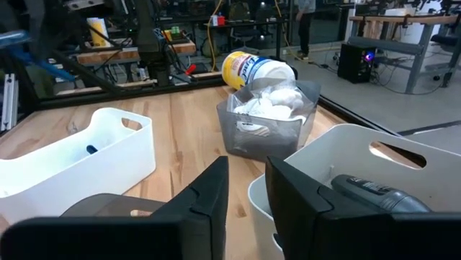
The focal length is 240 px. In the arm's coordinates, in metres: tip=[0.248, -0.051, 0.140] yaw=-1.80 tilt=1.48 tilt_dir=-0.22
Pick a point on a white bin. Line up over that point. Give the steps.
White bin: pixel (58, 175)
Where the gripper would land: below the image
Gap right in the image ≈ -0.200 m
Gap up in the image ≈ 0.109 m
Image right, in the arm's axes = (cos(yaw), sin(yaw)) = (cos(-1.80), sin(-1.80)) = (-0.227, -0.974)
Image up, in the arm's axes = (-sin(yaw), cos(yaw)) = (0.974, -0.227)
Move = gap right * image right + gap up * image up = -0.200 * (-0.227, -0.974) + 0.109 * (0.974, -0.227) = (0.152, 0.170) m
Target = tip + move = (0.248, -0.051) + (0.152, 0.170) = (0.400, 0.119) m
Length of the move = sqrt(0.152^2 + 0.170^2) = 0.228 m
Already lined up (within 0.02 m)? 0.228 >= 0.02, so no
